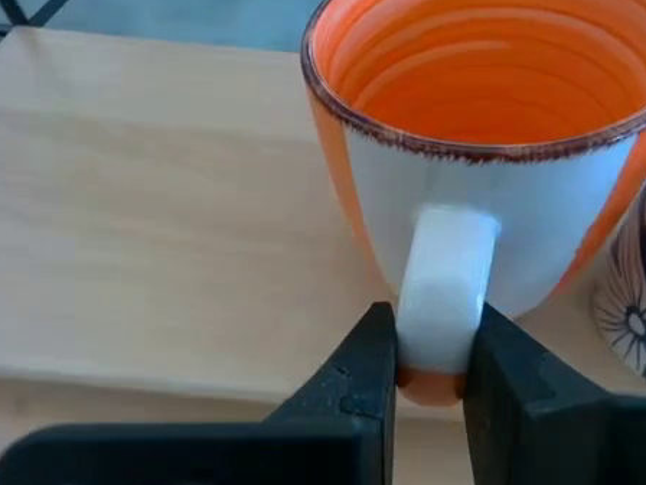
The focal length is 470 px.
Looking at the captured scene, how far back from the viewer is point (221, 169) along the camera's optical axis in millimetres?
226

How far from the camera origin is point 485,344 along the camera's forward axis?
78 millimetres

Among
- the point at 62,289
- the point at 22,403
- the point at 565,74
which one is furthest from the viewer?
the point at 22,403

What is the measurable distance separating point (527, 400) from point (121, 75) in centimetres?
27.3

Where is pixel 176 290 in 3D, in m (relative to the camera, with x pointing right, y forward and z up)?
(-0.056, 0.189, -0.019)

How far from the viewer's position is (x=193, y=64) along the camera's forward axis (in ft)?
0.896

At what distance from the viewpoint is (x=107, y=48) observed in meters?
0.281

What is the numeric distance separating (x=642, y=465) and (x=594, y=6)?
0.124 metres

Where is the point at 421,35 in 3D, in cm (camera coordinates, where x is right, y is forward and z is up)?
(3.0, 13.7, 6.2)

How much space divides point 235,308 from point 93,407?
8.2 cm

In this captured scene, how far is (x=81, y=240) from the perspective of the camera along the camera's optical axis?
0.669ft

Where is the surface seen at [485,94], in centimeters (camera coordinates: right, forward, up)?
(5.2, 14.4, 4.7)

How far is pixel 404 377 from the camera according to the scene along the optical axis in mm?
89

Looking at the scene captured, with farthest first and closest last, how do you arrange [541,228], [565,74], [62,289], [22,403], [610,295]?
1. [22,403]
2. [62,289]
3. [610,295]
4. [565,74]
5. [541,228]

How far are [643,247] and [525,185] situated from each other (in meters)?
0.080

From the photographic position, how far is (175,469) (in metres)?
0.038

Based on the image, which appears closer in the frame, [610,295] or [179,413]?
[610,295]

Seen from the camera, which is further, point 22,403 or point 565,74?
point 22,403

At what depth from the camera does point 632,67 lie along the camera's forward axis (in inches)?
4.43

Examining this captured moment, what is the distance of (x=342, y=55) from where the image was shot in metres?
0.126

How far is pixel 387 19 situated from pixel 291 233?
9.8cm

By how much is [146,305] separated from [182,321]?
1.6 cm

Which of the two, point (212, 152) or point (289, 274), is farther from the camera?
point (212, 152)
